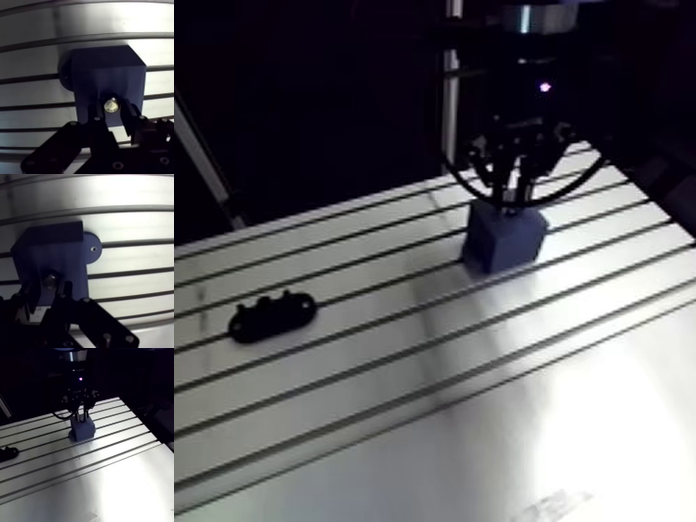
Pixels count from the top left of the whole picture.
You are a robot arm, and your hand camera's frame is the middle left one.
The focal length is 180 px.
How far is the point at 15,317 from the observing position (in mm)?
105

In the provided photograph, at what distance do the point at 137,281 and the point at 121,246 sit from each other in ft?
0.228

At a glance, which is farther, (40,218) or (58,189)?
(40,218)

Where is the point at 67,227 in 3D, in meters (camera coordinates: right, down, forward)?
(-0.023, -0.041, 0.209)

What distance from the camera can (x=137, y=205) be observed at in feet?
0.733

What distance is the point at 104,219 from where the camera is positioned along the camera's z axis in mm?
226

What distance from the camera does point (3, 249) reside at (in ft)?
0.786

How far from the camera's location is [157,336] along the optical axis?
0.335 m

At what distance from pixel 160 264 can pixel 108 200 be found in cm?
12.9

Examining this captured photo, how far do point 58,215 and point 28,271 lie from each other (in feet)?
0.291

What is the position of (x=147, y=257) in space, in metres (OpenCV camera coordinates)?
(0.090, -0.006, 0.254)

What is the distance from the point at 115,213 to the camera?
0.222 meters

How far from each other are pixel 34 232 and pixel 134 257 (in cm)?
14.4

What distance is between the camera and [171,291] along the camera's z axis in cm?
29.6

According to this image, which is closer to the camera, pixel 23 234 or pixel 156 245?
pixel 23 234

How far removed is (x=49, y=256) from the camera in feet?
0.556

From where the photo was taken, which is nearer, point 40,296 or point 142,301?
point 40,296

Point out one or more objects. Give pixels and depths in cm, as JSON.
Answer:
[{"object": "rounded blue mounting ear", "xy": [92, 250], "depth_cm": 23.8}]
